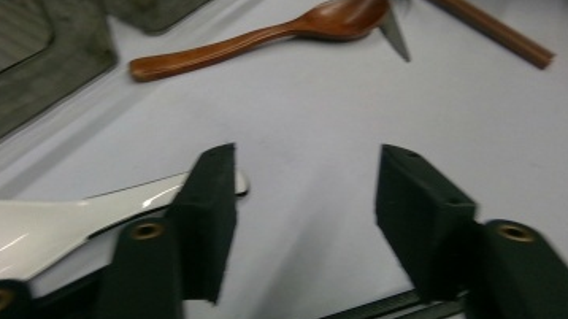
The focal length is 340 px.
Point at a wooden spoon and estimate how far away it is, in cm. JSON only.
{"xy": [341, 19], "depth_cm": 23.3}
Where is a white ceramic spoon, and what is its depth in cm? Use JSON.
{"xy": [5, 237], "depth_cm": 12.7}
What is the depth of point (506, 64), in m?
0.242
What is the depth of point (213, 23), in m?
0.243
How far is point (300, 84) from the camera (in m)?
0.210
